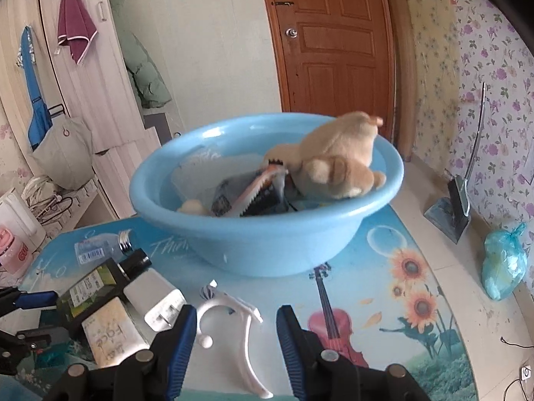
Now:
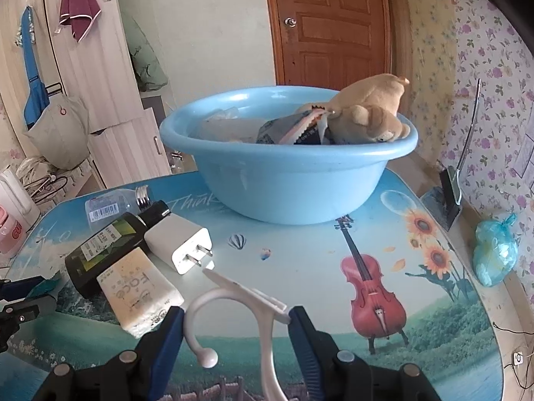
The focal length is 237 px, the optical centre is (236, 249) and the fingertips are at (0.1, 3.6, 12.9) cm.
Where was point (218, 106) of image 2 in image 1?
[197, 143]
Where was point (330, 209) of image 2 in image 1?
[304, 261]
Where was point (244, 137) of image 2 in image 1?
[210, 189]
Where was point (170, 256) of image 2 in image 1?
[143, 314]
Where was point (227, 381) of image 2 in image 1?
out of view
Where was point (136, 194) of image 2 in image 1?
[119, 239]
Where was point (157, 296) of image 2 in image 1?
[127, 349]
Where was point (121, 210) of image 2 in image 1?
[106, 254]
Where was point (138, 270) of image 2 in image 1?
[114, 322]
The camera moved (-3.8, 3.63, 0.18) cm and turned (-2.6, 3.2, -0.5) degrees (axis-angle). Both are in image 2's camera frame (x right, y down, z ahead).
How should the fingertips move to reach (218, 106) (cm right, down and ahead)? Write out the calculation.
Same point in image 1: (197, 143)
Lens distortion: noticeable, but triangulation still works here
Without the rotation = (197, 143) rotated by (2.6, -3.2, 0.5) degrees = (183, 128)
Disparity in x = 183 - 218 = -35 px
Pixels from centre = 183 - 236 = -53 px
Depth = (focal length * move right - pixels from centre * move ahead) / disparity = (237 * (-3.8) - (-53) * 0.18) / (-35) = (-900.6 - (-9.54)) / (-35) = -891.06 / (-35) = 25.5 cm
Right of the camera ~ -2.3 cm
Down from the camera ~ -17.8 cm
Offset = (right, down, depth) - fingertips = (-2.3, -17.8, 25.5) - (0.1, 3.6, 12.9) = (-2.4, -21.4, 12.6) cm
If I closed now, would that point be between the fingertips? no
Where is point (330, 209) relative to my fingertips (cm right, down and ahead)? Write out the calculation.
Same point in image 1: (304, 261)
Lens distortion: too large to triangulate
Depth by eye ~ 18.3 cm
Right of the camera ~ 7.8 cm
Down from the camera ~ -3.3 cm
Offset = (right, down, depth) - fingertips = (7.8, -3.3, 18.3) - (0.1, 3.6, 12.9) = (7.7, -6.9, 5.4) cm
If I closed now, would that point be between the fingertips? no
